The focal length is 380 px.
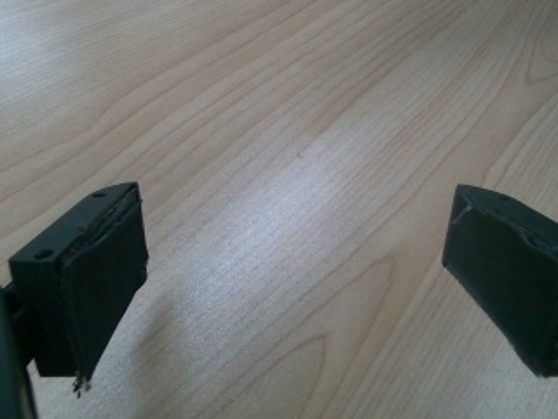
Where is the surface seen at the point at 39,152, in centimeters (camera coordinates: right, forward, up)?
(-9.4, 14.5, 2.2)

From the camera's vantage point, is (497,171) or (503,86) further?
(503,86)

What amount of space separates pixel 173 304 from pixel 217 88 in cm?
10.2

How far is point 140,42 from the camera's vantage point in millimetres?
184

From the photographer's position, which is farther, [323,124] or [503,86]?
[503,86]

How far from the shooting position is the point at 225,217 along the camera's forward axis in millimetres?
140

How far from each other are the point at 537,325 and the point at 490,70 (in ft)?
0.58

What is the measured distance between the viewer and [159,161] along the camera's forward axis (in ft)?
0.49

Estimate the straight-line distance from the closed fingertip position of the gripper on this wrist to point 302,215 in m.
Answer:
0.03

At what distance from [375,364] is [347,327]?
0.045 ft

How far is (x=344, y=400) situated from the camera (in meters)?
0.11

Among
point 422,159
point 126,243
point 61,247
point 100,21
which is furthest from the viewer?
point 100,21

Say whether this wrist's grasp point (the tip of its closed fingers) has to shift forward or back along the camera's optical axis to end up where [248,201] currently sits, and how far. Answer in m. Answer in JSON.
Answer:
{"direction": "forward", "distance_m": 0.033}

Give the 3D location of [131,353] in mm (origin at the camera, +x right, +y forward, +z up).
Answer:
(-44, 112, -43)

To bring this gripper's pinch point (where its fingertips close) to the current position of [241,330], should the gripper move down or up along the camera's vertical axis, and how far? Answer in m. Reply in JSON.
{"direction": "down", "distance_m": 0.036}

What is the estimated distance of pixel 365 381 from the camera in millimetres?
116

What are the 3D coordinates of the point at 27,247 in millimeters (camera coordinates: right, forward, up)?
(-45, 67, -7)

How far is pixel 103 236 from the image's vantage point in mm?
77

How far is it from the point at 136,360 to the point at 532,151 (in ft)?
0.61

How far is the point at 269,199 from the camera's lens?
0.15 metres

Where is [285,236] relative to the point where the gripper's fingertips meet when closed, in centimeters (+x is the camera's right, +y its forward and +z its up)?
(-0.6, 2.7, -0.8)

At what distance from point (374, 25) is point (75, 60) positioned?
0.16 metres

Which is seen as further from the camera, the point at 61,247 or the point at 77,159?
the point at 77,159

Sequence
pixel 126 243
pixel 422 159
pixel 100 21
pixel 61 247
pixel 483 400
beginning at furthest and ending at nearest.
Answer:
pixel 100 21 > pixel 422 159 > pixel 483 400 > pixel 126 243 > pixel 61 247

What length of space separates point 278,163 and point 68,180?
80 mm

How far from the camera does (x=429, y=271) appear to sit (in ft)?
0.45

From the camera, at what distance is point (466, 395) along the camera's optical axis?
0.12 metres
